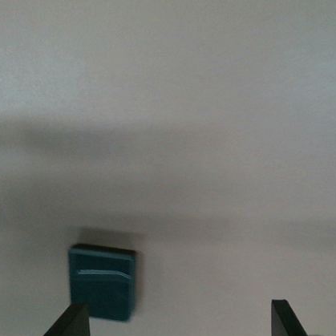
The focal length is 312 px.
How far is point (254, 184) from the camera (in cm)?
30.7
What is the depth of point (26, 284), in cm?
36.6
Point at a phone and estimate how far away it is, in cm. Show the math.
Pixel: (103, 283)
Opposite edges: (69, 282), (134, 283)
Size in pixels = sqrt((134 - 69)^2 + (283 - 282)^2) = 65 px
Real size ≈ 7.3 cm
Distance = focal length * real size / size in pixels = 312 * 7.3 / 65 = 35.0 cm
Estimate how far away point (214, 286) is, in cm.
34.1
